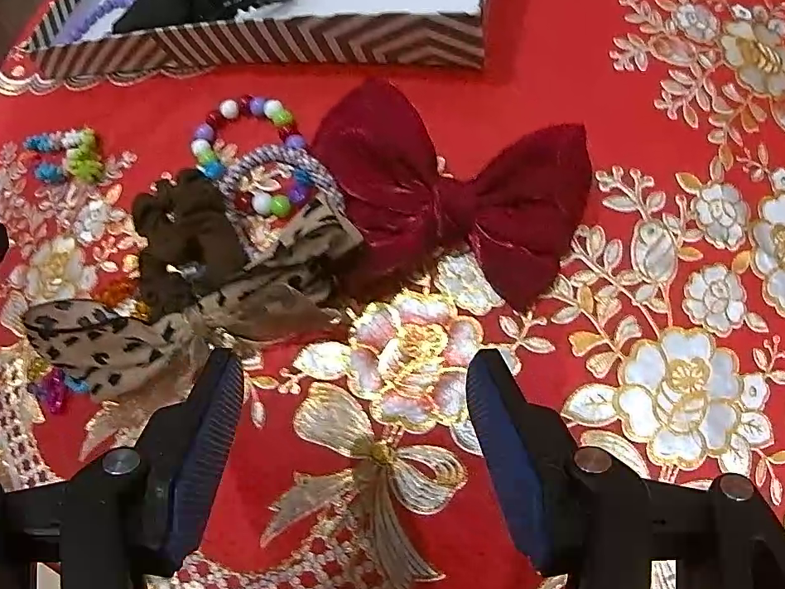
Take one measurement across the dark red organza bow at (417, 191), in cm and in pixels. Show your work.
Real size ≈ 9.4 cm
Endpoints: (331, 172), (575, 226)
Apparent size = √((575 − 331)² + (226 − 172)²) = 250 px
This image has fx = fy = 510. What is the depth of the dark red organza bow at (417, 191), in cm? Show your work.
Depth = focal length × real size / apparent size = 510 × 9.4 / 250 = 19.2 cm
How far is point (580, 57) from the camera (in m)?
0.216
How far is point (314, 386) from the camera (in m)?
0.191
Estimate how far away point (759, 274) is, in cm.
15.3
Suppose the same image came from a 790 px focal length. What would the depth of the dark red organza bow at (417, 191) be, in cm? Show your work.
Depth = focal length × real size / apparent size = 790 × 9.4 / 250 = 29.7 cm
